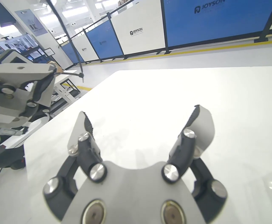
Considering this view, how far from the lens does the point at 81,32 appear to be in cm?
311.5

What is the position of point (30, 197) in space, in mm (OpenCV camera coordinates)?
(-244, 207, 210)

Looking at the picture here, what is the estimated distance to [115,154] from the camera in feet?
0.743

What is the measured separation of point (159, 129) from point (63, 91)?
144.7cm

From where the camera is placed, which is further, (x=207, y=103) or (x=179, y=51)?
(x=179, y=51)

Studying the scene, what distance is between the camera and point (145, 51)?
2552 millimetres

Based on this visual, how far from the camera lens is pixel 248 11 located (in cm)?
135.5

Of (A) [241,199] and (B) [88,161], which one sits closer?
(B) [88,161]

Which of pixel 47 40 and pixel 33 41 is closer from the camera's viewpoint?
pixel 33 41

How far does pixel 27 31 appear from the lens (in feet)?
10.533

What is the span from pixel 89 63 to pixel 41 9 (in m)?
2.464

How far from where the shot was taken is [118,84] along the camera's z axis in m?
0.489

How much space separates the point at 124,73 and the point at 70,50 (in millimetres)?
4623

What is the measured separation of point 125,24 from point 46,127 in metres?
2.860

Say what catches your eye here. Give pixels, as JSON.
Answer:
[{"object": "black zip tie", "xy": [71, 45]}]

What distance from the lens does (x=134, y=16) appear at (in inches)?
84.33

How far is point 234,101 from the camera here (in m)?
0.226

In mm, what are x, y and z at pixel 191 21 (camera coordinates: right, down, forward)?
(978, -1549, 1753)
